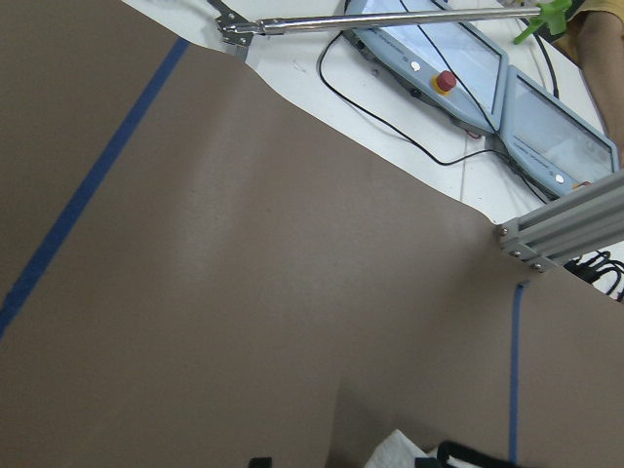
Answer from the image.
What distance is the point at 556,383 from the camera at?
Approximately 44.7 cm.
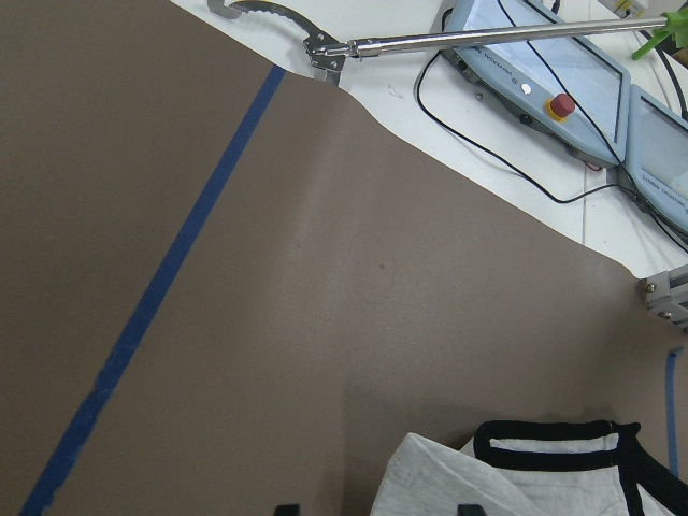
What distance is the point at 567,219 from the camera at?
Approximately 62.0 cm.
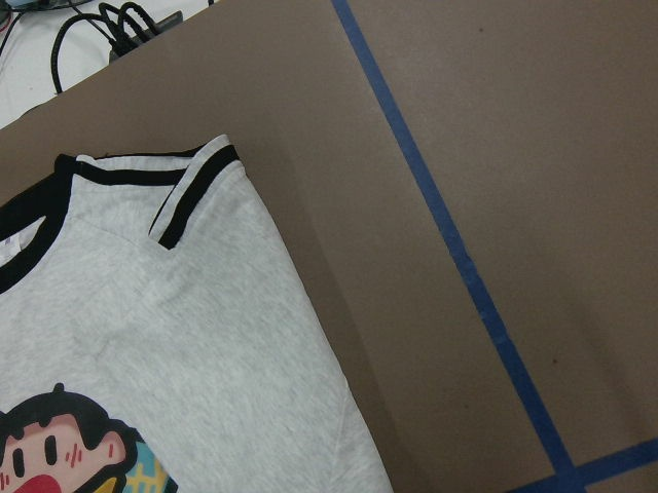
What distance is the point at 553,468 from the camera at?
Approximately 25.2 cm.
